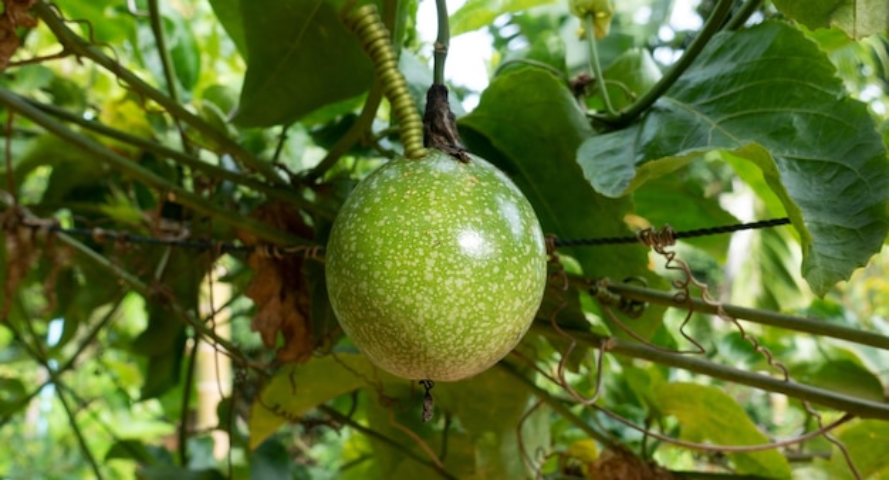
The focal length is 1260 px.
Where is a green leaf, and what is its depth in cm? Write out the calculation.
Pixel: (551, 168)
Edges: (494, 80), (656, 324)
Size in the image = sqrt((656 - 494)**2 + (324 - 80)**2) = 293 px
True size ~ 11.1 cm
Depth = focal length * true size / size in the image = 1260 * 11.1 / 293 = 47.7 cm
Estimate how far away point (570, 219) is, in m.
0.478
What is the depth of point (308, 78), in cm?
47.4
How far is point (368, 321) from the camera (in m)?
0.378
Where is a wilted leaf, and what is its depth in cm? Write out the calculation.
Pixel: (281, 288)
Edges: (273, 203), (288, 361)
Size in the image = sqrt((288 - 273)**2 + (361 - 203)**2) = 159 px
True size ~ 6.5 cm
Depth = focal length * true size / size in the image = 1260 * 6.5 / 159 = 51.5 cm
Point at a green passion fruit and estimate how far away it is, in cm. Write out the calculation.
Pixel: (436, 266)
Edges: (411, 377), (470, 155)
Size in the image = sqrt((470 - 411)**2 + (377 - 155)**2) = 230 px
True size ~ 6.8 cm
Depth = focal length * true size / size in the image = 1260 * 6.8 / 230 = 37.3 cm
